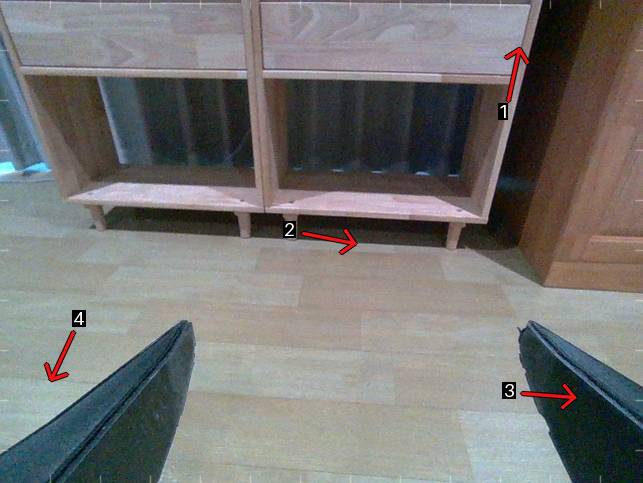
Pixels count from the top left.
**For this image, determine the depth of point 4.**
73.6 cm

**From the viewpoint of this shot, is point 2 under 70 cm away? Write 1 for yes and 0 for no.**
0

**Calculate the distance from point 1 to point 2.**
61.2 cm

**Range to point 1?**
83.7 cm

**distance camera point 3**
8.1 cm

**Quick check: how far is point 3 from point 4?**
88.5 cm

